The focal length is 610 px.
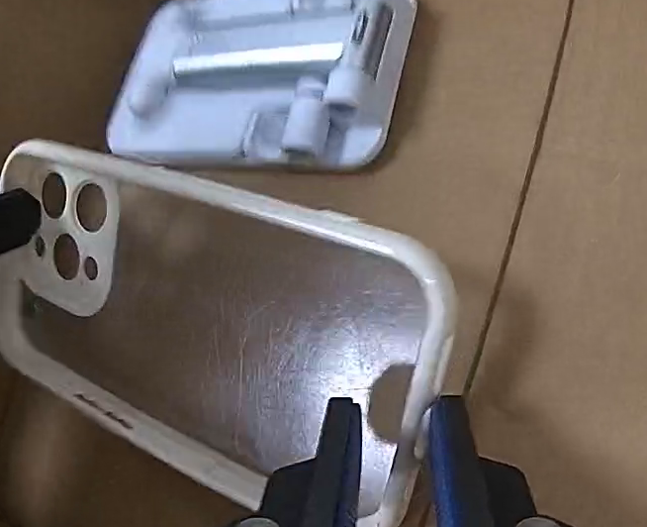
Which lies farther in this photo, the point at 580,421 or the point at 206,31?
the point at 206,31

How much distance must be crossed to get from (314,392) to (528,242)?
0.072 m

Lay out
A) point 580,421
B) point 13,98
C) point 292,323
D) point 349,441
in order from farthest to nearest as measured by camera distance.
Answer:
1. point 13,98
2. point 292,323
3. point 580,421
4. point 349,441

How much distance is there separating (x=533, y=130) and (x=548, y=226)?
0.031 m

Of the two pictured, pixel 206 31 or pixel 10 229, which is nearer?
pixel 10 229

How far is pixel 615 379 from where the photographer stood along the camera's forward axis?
0.464ft

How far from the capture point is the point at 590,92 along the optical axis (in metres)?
0.165

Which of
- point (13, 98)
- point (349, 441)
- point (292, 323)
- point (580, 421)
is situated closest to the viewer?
point (349, 441)

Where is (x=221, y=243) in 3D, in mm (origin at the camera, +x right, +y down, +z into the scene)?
(-30, -6, 176)

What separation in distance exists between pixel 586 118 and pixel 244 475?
143 millimetres

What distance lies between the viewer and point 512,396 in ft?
0.500

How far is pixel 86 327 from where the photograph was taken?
0.626ft

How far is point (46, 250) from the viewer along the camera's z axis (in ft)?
0.601

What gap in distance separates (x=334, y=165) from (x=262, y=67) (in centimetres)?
4.0

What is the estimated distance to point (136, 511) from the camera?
0.192 meters

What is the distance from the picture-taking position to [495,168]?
0.172 meters

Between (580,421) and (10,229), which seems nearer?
(580,421)

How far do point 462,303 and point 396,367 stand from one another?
1.10 inches

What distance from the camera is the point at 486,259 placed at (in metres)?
0.166

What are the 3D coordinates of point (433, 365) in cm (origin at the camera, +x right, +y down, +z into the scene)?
(2.4, 2.2, 12.9)

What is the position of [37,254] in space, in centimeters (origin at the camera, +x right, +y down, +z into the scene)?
(-9.4, -0.3, 18.4)

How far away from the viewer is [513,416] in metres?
0.151

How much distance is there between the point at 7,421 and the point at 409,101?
0.196 meters
